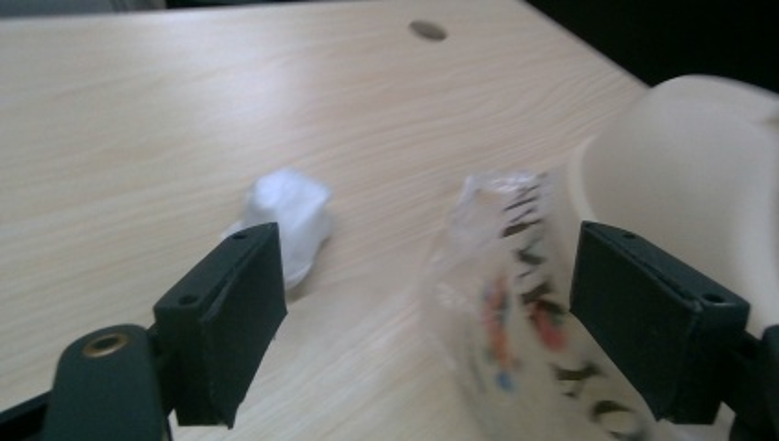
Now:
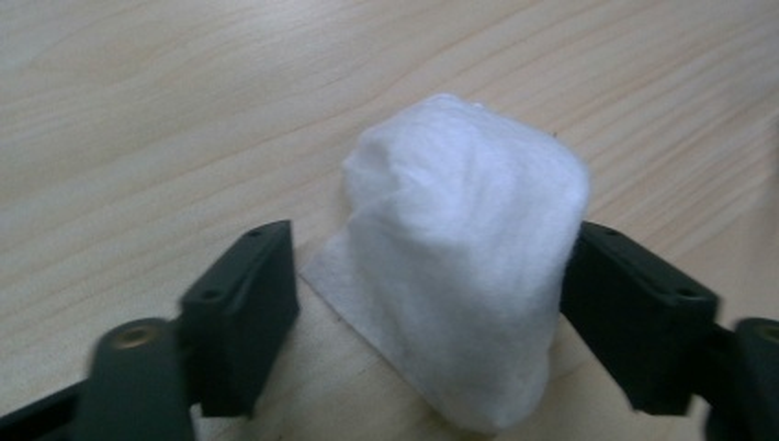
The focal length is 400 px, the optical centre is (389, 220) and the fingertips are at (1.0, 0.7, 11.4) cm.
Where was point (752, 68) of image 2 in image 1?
[458, 174]
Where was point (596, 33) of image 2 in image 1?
[383, 154]
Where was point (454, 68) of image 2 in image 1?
[307, 164]
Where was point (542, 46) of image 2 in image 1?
[354, 158]
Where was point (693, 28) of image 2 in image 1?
[433, 155]
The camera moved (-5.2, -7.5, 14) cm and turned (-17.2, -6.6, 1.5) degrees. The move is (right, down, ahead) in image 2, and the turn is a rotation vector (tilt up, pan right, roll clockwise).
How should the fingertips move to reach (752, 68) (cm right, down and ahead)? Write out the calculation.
Same point in image 1: (458, 174)
Lens distortion: small
With the camera's turn undone = (458, 174) rotated by (17.2, 6.6, -1.5) degrees = (512, 38)
Shift in x = 512 - 752 = -240 px
Pixels from centre = 512 - 389 = 123 px
Depth = (focal length × move right - pixels from centre × move ahead) / shift = (400 × (-5.2) - 123 × 14) / (-240) = (-2080 - 1722) / (-240) = -3802 / (-240) = 15.8 cm
Right of the camera = (x - centre x) × depth / focal length = (752 - 389) × 15.8 / 400 = 14.3 cm
Down from the camera = (y - centre y) × depth / focal length = (68 - 220) × 15.8 / 400 = -6.0 cm
From the fingertips = (right, down, depth) - fingertips = (14.3, -6.0, 15.8) - (1.0, 0.7, 11.4) = (13.3, -6.7, 4.4) cm
Between the fingers? no
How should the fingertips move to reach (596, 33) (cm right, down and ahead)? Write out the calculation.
Same point in image 1: (383, 154)
Lens distortion: small
With the camera's turn undone = (383, 154) rotated by (17.2, 6.6, -1.5) degrees = (428, 19)
Shift in x = 428 - 596 = -168 px
Pixels from centre = 428 - 389 = 39 px
Depth = (focal length × move right - pixels from centre × move ahead) / shift = (400 × (-5.2) - 39 × 14) / (-168) = (-2080 - 546) / (-168) = -2626 / (-168) = 15.6 cm
Right of the camera = (x - centre x) × depth / focal length = (596 - 389) × 15.6 / 400 = 8.1 cm
Down from the camera = (y - centre y) × depth / focal length = (33 - 220) × 15.6 / 400 = -7.3 cm
From the fingertips = (right, down, depth) - fingertips = (8.1, -7.3, 15.6) - (1.0, 0.7, 11.4) = (7.1, -8.0, 4.2) cm
Between the fingers? no
